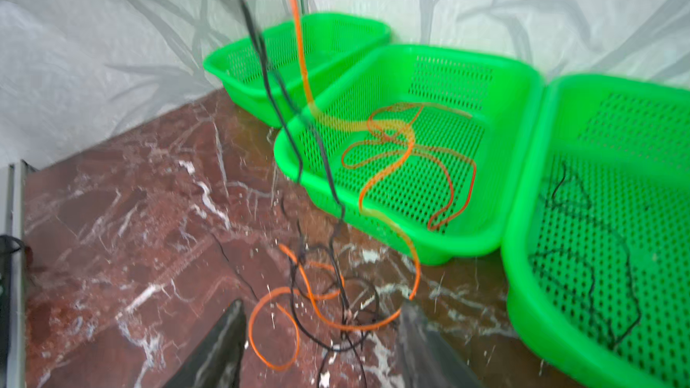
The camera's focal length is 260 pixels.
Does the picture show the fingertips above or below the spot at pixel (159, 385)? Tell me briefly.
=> In the picture, the fingertips are above the spot at pixel (159, 385).
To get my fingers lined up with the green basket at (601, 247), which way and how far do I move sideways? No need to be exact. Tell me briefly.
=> Just about 31 centimeters right.
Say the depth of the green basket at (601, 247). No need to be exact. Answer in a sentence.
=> It's about 29 centimeters away.
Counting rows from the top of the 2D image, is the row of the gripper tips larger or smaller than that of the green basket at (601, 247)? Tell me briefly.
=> The row number is larger for the gripper tips.
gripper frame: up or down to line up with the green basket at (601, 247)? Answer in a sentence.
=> You'd move down.
